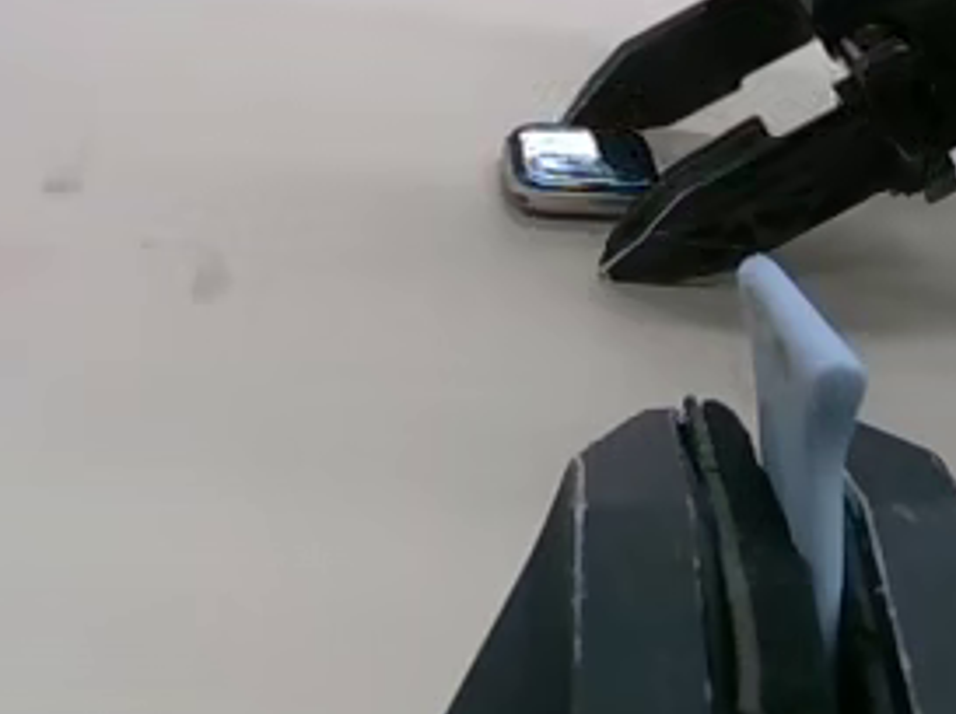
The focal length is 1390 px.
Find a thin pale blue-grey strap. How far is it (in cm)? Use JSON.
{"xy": [803, 407], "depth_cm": 7.1}
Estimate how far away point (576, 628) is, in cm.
6.7
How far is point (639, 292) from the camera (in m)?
0.33
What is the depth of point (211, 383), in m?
0.28
